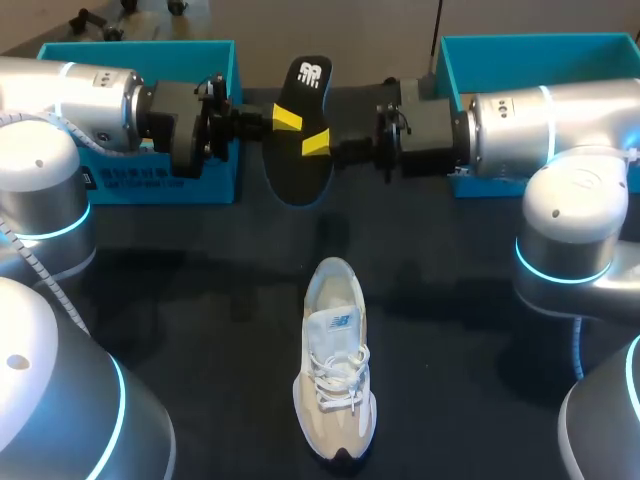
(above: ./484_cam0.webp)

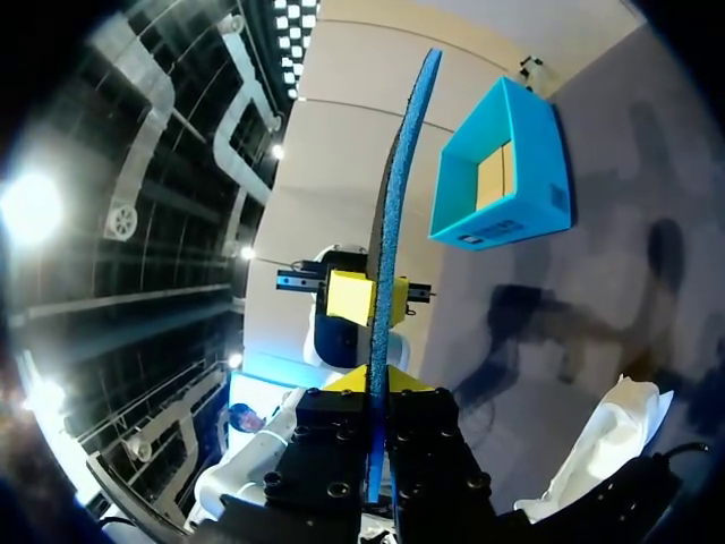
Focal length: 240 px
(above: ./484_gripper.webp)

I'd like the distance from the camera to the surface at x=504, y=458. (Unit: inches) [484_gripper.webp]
12.1 inches
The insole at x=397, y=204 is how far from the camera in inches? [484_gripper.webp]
3.2 inches
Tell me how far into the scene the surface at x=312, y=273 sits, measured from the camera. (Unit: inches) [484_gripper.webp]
7.7 inches
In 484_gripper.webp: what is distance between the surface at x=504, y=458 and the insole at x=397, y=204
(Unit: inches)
19.3 inches
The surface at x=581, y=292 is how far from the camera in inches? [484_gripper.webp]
10.5 inches
